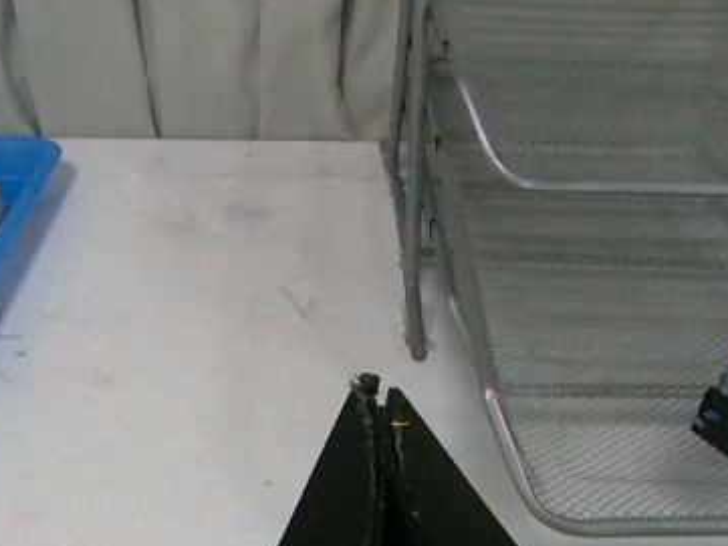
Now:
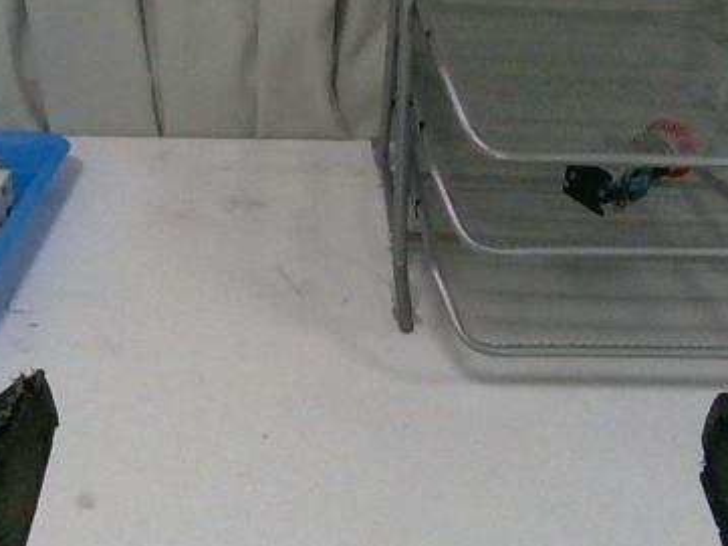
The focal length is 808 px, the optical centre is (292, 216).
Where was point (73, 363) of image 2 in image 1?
[62, 397]
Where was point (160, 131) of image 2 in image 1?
[157, 133]
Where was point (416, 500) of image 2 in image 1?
out of view
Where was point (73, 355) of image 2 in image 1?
[63, 388]
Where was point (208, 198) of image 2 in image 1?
[208, 208]
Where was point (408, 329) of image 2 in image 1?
[421, 357]
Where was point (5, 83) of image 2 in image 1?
out of view
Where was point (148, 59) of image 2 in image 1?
[144, 58]
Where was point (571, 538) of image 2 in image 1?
out of view
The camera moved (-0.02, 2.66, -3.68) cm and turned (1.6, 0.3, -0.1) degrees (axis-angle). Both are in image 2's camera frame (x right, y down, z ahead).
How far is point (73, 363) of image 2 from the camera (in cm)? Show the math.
Same point in image 1: (62, 397)
Lens distortion: small
Without the rotation = (62, 397) rotated by (-1.6, -0.3, 0.1) degrees = (56, 421)
Disparity in y = 421 - 363 = 58 px
Pixels from centre = 421 - 216 = 205 px
Depth = (focal length · move down - pixels from centre · move ahead) / disparity = (808 · 2.66 - 205 · (-3.68)) / 58 = (2149.28 - (-754.4)) / 58 = 2903.68 / 58 = 50.1 cm
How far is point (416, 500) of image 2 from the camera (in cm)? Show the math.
Same point in image 1: out of view, so can't triangulate
Estimated depth ≈ 40.5 cm
